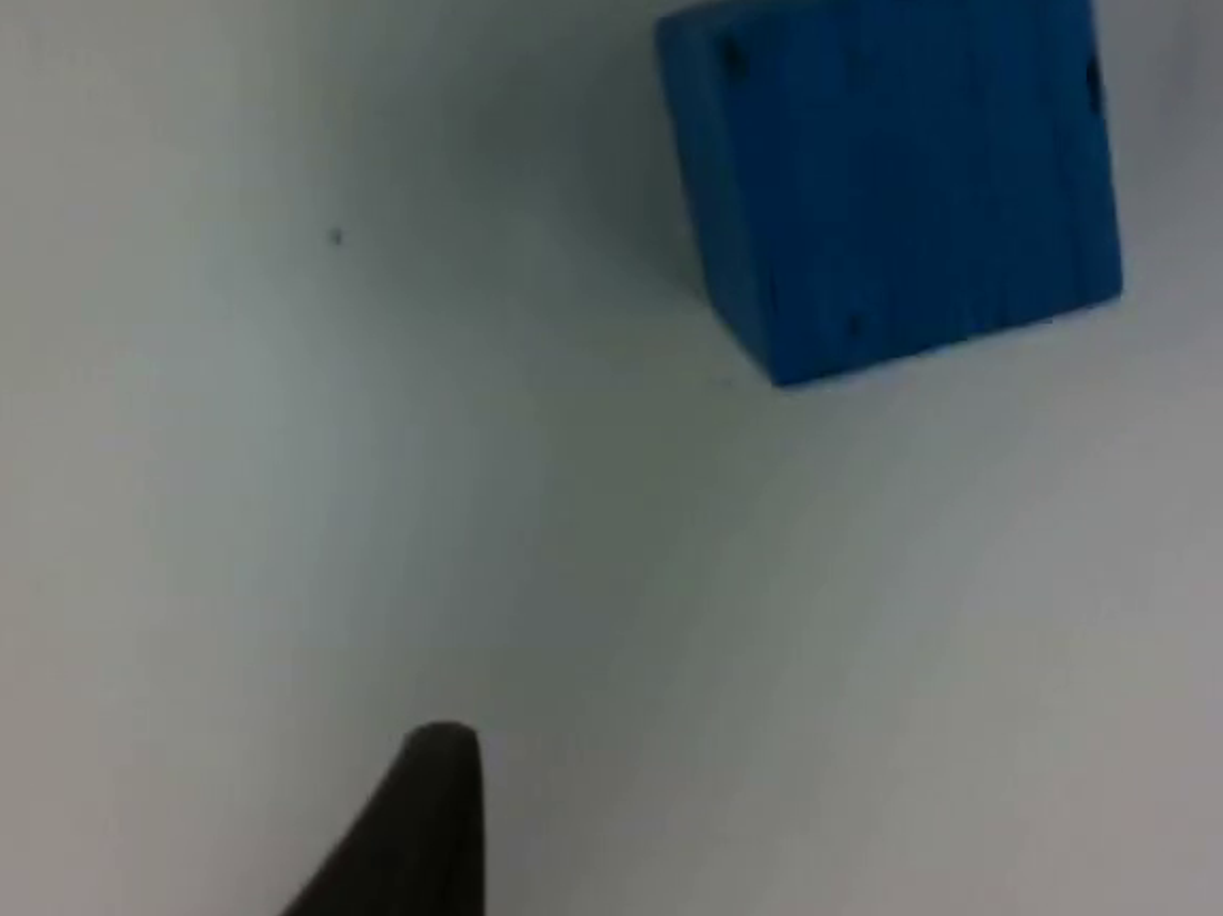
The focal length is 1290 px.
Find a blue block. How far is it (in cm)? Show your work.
Position in the image: (889, 118)
Opposite edges: (688, 202), (1104, 109)
Apparent size = sqrt((1104 - 688)^2 + (202 - 109)^2) = 426 px
Physical size: about 6.1 cm
Distance from the camera = focal length * physical size / apparent size = 1290 * 6.1 / 426 = 18.5 cm
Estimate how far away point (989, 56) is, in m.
0.169
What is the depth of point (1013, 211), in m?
0.174
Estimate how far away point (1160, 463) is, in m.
0.238
